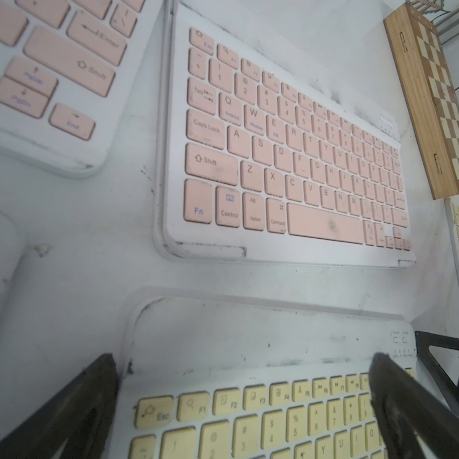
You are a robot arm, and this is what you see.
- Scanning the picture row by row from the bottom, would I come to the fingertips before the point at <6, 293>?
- Yes.
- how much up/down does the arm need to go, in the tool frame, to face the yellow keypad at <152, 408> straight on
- Down 1.3cm.
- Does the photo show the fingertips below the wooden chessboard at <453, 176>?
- Yes.
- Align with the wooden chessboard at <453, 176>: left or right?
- Right.
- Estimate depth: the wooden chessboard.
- Approx. 31.7cm.
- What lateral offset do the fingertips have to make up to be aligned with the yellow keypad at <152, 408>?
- Left 3.5cm.
